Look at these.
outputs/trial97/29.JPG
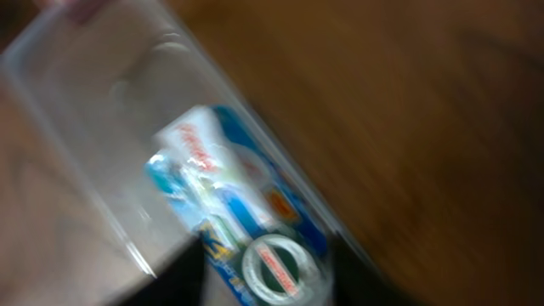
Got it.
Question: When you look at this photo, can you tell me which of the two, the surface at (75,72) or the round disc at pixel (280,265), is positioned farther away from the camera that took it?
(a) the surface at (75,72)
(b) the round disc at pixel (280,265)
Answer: (a)

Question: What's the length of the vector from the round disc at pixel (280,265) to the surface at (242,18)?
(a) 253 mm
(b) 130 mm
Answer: (a)

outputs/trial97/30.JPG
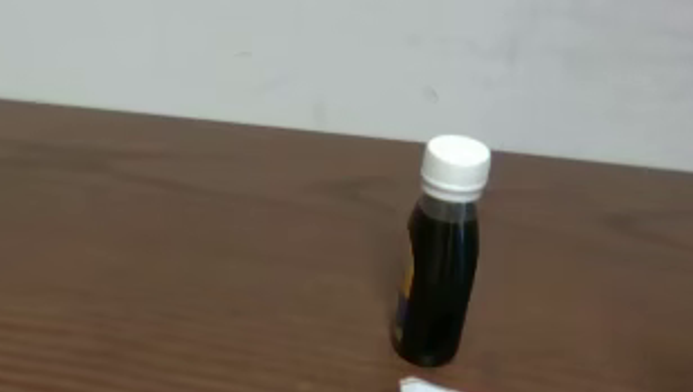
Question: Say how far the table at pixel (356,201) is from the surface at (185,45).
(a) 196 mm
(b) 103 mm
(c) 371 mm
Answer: (a)

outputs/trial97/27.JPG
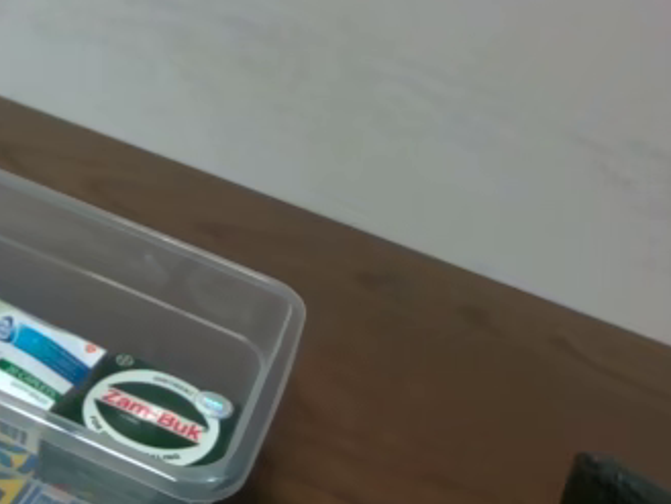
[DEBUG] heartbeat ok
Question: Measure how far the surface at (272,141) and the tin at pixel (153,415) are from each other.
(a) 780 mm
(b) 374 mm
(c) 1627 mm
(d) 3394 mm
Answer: (b)

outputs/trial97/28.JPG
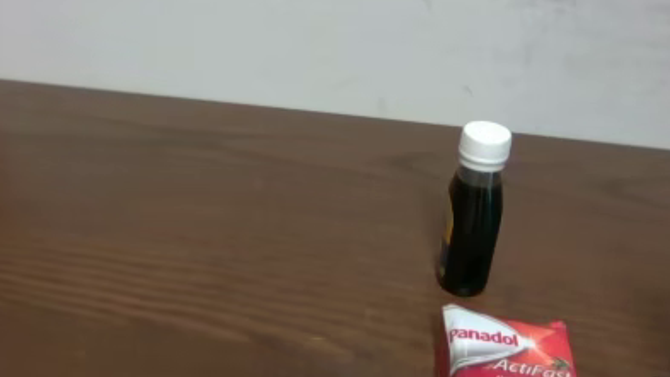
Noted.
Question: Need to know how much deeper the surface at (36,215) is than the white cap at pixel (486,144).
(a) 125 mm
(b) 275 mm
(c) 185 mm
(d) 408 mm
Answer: (a)

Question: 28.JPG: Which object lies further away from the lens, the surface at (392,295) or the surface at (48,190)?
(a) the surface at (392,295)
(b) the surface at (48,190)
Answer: (b)

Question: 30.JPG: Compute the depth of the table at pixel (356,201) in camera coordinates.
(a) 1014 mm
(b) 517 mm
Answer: (b)

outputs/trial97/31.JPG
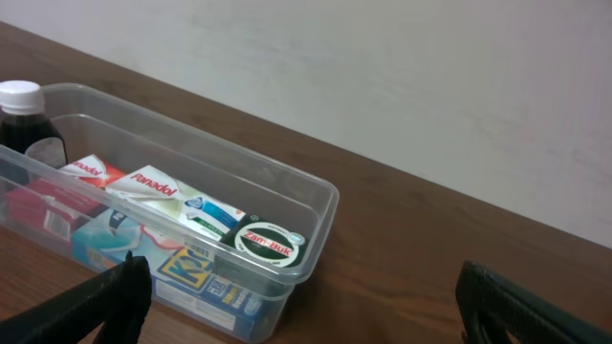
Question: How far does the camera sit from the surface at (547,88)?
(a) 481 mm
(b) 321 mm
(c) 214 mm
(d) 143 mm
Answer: (a)

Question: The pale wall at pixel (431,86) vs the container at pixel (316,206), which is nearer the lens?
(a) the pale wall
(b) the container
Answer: (b)

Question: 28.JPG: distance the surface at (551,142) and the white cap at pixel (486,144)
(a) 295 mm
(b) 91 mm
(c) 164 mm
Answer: (a)

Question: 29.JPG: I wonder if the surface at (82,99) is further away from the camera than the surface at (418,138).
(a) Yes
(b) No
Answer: (a)

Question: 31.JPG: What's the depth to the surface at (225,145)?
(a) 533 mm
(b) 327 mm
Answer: (b)

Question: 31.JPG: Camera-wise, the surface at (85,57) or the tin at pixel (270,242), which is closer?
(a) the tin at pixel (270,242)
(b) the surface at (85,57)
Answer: (a)

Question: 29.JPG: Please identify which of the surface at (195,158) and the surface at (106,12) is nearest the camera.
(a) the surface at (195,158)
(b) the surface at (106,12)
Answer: (a)

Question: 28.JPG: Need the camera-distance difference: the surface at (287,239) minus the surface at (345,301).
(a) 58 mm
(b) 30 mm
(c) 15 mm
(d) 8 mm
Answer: (a)

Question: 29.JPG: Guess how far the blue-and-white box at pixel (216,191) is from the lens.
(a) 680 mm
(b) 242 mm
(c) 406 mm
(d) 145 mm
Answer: (b)

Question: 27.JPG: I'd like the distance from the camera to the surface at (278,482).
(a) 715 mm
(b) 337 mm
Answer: (b)

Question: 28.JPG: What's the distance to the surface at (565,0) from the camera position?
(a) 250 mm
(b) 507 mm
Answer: (b)

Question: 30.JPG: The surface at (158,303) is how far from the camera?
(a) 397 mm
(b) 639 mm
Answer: (a)

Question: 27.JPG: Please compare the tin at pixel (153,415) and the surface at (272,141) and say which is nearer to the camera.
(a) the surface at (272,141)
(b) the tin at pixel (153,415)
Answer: (b)

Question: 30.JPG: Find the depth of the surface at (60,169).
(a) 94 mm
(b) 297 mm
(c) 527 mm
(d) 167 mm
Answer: (c)

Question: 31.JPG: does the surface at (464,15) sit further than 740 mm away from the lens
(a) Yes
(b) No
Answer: (b)

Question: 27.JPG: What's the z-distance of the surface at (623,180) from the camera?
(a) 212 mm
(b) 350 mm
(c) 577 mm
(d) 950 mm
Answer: (c)

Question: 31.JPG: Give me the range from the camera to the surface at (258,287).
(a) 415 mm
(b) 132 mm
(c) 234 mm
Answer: (c)

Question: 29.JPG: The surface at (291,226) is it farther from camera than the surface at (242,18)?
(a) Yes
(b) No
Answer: (b)

